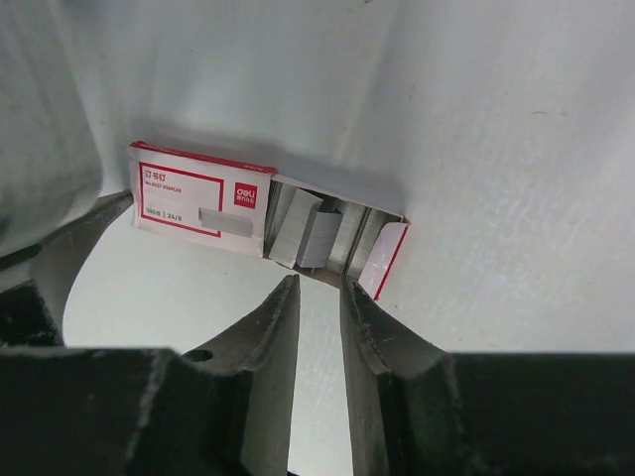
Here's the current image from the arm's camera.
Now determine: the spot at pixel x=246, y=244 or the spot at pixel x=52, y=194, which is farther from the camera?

spot at pixel x=246, y=244

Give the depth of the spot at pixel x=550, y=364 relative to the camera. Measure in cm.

3.3

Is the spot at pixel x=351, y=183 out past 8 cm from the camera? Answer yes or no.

Yes

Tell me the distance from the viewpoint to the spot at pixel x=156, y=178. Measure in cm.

17.4

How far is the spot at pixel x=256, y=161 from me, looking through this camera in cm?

16.9

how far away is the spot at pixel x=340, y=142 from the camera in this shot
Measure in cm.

15.8

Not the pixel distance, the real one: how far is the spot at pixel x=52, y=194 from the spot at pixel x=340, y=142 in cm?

11.2

